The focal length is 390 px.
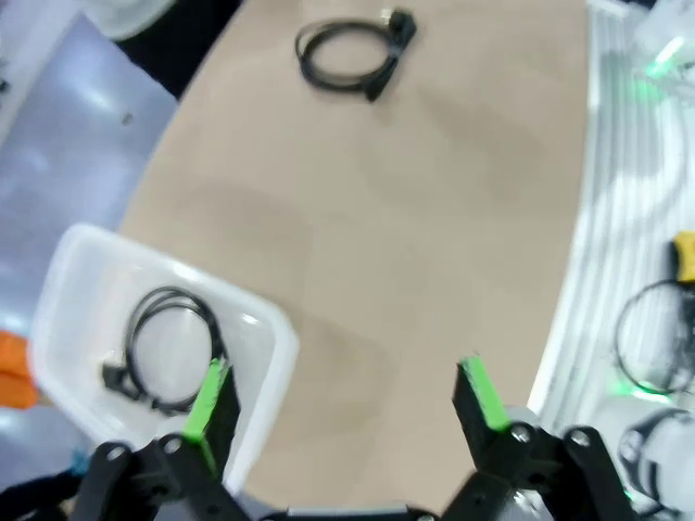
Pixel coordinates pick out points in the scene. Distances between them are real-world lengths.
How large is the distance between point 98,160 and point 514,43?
2.002m

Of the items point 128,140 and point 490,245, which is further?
point 128,140

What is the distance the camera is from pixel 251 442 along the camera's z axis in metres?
0.321

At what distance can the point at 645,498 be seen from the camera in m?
0.373

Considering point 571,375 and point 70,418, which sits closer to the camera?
point 571,375

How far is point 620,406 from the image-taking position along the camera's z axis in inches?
17.89

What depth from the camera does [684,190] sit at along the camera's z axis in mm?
527

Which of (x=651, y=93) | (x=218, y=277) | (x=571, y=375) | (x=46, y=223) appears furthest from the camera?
(x=46, y=223)

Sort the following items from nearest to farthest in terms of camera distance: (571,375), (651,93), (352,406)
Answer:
(352,406), (571,375), (651,93)

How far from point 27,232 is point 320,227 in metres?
2.194

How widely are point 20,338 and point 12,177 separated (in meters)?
1.453

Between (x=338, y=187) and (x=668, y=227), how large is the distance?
57.5 centimetres

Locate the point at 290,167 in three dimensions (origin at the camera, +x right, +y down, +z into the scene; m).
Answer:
(-0.073, -0.129, 0.492)

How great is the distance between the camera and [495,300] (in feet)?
1.360

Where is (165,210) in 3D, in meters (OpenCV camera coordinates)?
(-0.258, -0.082, 0.515)

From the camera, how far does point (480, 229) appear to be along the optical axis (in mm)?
434

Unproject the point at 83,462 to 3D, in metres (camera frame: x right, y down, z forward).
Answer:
(-1.117, 0.824, 1.249)

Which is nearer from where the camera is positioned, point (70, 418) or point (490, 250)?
point (490, 250)

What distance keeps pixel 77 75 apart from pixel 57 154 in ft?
2.069

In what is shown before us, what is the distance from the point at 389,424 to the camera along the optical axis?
0.406m

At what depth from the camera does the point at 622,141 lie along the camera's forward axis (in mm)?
567

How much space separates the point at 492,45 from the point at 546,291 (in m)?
0.363

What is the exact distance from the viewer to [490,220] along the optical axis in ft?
1.425
